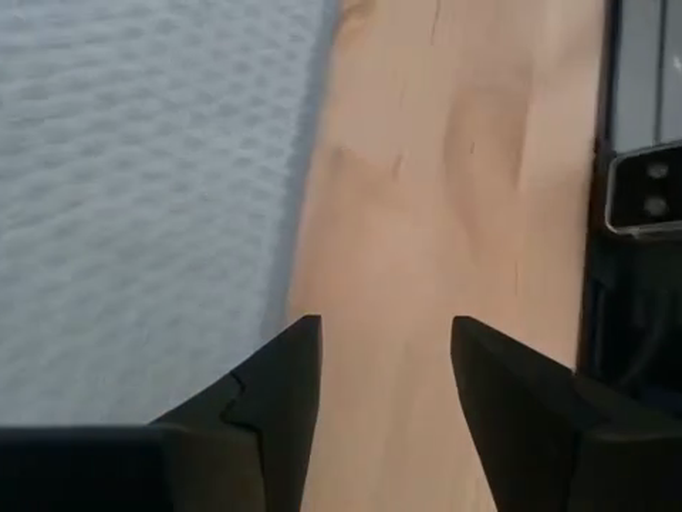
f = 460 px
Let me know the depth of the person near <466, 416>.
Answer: not in the image
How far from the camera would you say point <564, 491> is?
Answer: around 60 millimeters
